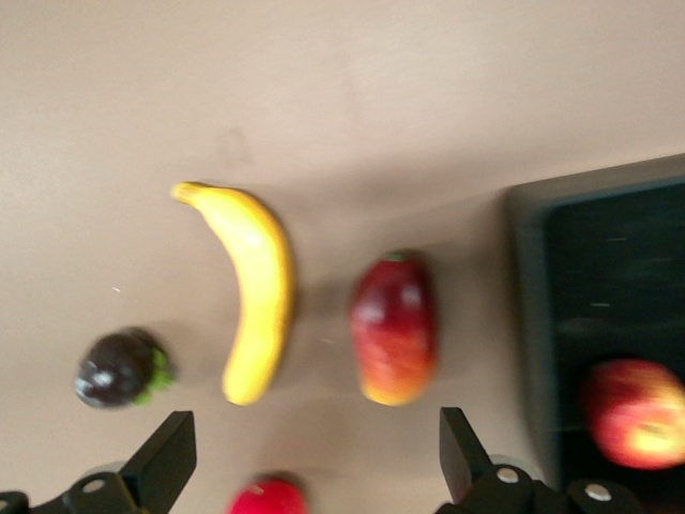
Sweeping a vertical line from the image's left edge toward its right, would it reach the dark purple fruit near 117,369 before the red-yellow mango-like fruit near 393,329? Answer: yes
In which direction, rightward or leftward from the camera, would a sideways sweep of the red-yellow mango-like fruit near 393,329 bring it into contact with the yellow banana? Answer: leftward
